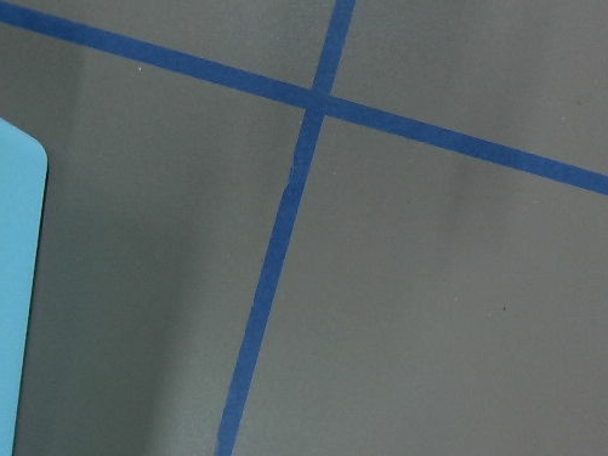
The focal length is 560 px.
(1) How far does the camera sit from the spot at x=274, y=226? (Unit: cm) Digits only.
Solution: 29.5
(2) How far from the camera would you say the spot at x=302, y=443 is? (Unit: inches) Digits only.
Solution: 11.8
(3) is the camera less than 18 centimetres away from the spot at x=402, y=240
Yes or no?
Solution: No
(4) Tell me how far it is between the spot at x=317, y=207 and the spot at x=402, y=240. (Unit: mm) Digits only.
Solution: 49
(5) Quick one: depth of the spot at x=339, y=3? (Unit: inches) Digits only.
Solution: 11.6
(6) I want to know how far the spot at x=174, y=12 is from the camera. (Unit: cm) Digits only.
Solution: 28.9
